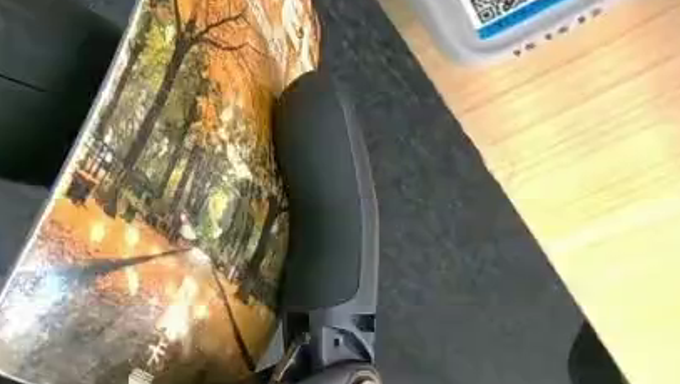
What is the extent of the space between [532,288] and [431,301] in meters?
0.205

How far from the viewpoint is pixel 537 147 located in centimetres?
23.5

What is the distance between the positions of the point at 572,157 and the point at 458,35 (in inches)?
3.22

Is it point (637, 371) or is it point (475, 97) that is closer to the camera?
point (475, 97)

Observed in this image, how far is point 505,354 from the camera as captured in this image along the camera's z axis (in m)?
1.670

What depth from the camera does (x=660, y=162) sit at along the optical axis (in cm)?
24.1

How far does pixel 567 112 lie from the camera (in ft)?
0.739

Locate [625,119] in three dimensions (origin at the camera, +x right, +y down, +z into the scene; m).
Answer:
(0.086, -0.021, 0.228)

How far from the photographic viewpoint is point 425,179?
4.182ft

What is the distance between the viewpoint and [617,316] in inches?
11.77

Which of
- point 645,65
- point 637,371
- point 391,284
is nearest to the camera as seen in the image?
point 645,65

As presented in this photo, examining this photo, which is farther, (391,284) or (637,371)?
(391,284)

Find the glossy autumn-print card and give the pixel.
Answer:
(156,171)

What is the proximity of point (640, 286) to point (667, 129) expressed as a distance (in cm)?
7.9

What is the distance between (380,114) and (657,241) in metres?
0.920

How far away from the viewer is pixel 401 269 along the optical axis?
1.437 meters

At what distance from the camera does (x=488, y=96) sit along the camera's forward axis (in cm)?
21.9

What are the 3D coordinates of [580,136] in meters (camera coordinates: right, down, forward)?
(0.074, -0.017, 0.232)
